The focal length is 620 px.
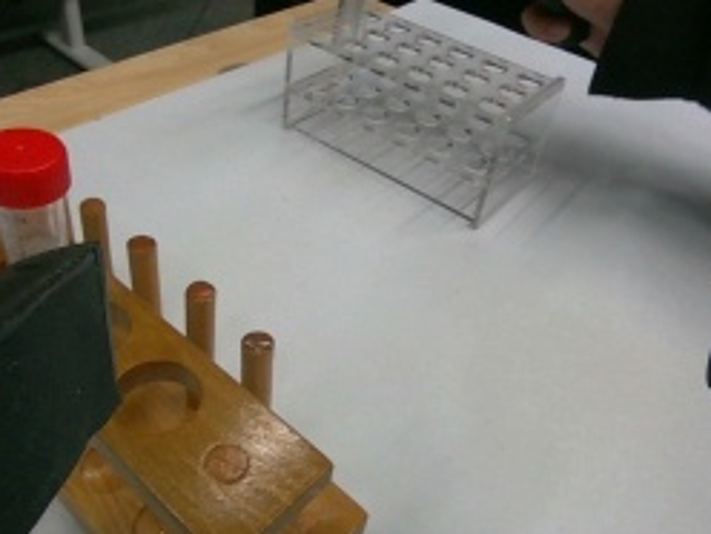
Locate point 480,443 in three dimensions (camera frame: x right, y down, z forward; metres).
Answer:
(0.052, 0.073, 0.262)

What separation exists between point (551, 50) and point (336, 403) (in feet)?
1.525

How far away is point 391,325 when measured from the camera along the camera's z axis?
12.00 inches

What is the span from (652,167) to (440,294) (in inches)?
8.97

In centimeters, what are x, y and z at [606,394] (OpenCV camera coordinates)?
(11.5, 5.9, 28.9)

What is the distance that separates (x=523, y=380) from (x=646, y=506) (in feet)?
0.230

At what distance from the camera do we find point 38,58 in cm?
169.0

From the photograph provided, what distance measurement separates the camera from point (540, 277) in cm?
34.5

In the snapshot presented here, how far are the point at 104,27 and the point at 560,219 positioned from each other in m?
1.925

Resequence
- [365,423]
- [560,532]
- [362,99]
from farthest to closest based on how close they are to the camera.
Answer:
1. [362,99]
2. [365,423]
3. [560,532]

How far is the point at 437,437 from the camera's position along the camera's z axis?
0.855 feet

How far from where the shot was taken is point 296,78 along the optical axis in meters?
0.403

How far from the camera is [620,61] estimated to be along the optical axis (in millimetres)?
341

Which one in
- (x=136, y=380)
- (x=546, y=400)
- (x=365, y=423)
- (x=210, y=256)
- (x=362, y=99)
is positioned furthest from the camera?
(x=362, y=99)

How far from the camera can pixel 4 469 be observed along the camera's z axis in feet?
0.215

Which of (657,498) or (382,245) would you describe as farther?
(382,245)

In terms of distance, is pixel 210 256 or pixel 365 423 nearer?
pixel 365 423

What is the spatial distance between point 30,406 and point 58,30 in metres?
2.088

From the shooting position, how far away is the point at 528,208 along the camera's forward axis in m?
0.394

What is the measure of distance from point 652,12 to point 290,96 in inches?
8.67

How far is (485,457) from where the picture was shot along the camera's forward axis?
257 millimetres

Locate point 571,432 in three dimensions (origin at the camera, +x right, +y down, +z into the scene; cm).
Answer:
(9.3, 7.1, 27.1)

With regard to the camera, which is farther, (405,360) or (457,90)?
(457,90)
